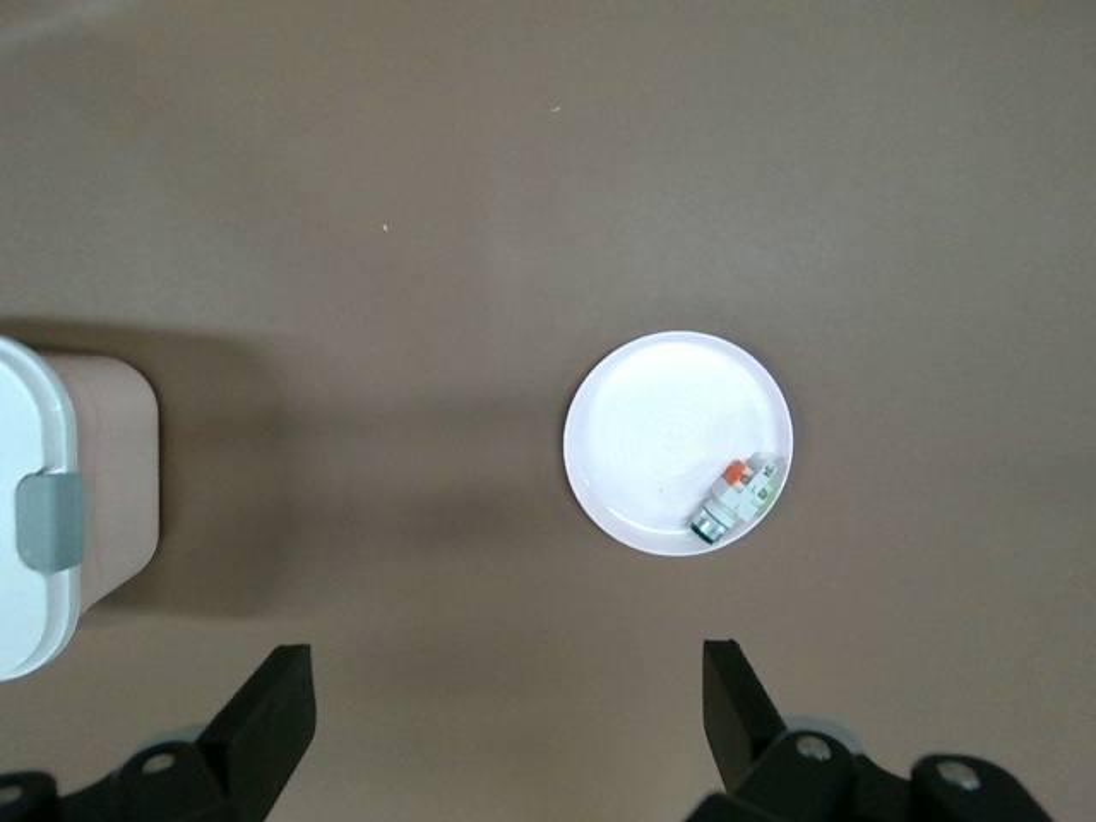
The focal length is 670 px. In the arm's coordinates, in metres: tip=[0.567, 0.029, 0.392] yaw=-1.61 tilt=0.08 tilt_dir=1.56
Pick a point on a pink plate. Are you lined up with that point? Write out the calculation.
Pink plate: pixel (651, 430)
Where the gripper would land: (570, 431)
Gap right in the image ≈ 0.066 m
Gap up in the image ≈ -0.002 m
Image right, in the arm's axes = (cos(yaw), sin(yaw)) = (cos(-1.61), sin(-1.61)) = (-0.039, -0.999)
Image up, in the arm's axes = (-sin(yaw), cos(yaw)) = (0.999, -0.039)
Move = gap right × image right + gap up × image up = 0.066 × (-0.039, -0.999) + (-0.002) × (0.999, -0.039) = (-0.005, -0.066) m
Target = tip + move = (0.567, 0.029) + (-0.005, -0.066) = (0.562, -0.037) m
Length of the move = √((-0.005)² + (-0.066)²) = 0.066 m
Lined up (within 0.02 m)? 0.066 ≥ 0.02, so no
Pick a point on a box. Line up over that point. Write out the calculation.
Box: pixel (35, 516)
Where the gripper would land: (570, 431)
Gap right in the image ≈ -0.343 m
Gap up in the image ≈ -0.033 m
Image right, in the arm's axes = (cos(yaw), sin(yaw)) = (cos(-1.61), sin(-1.61)) = (-0.039, -0.999)
Image up, in the arm's axes = (-sin(yaw), cos(yaw)) = (0.999, -0.039)
Move = gap right × image right + gap up × image up = -0.343 × (-0.039, -0.999) + (-0.033) × (0.999, -0.039) = (-0.020, 0.344) m
Target = tip + move = (0.567, 0.029) + (-0.020, 0.344) = (0.547, 0.373) m
Length of the move = √((-0.020)² + 0.344²) = 0.345 m
Already lined up (within 0.02 m)? 0.345 ≥ 0.02, so no
